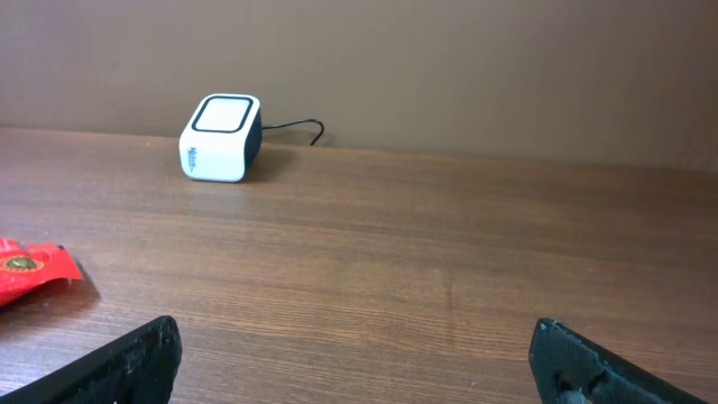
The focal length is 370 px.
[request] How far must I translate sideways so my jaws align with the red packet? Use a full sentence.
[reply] For the fingers to line up with the red packet, the hand should shift 27.2 cm left.
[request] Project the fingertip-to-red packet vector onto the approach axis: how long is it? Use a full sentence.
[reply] In the gripper's forward direction, the gap from the tips to the red packet measures 18.2 cm.
